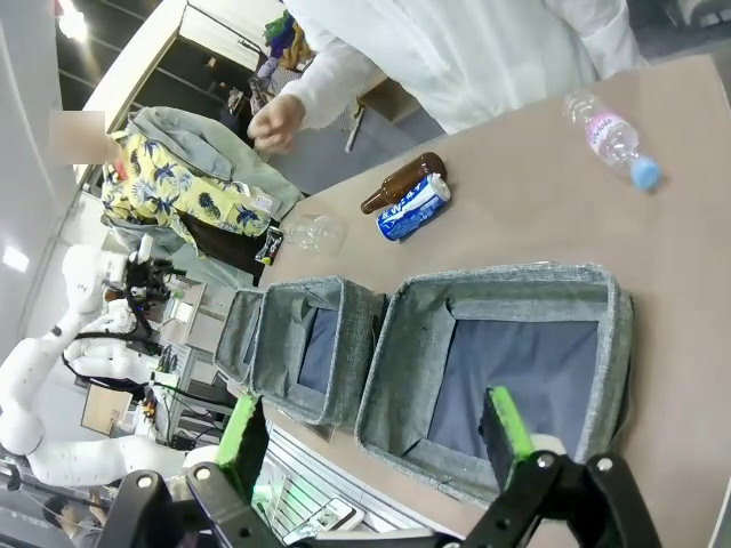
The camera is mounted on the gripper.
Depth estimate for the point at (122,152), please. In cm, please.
The camera sees the point at (122,152) at a depth of 116.0 cm.
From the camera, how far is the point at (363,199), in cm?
From the lens, the point at (363,199) is about 88.1 cm away.
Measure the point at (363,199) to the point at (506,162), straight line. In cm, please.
In the real scene, the point at (363,199) and the point at (506,162) are separated by 38.3 cm, point to point.
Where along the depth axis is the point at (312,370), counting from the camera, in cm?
The camera is separated from the point at (312,370) by 77.6 cm.
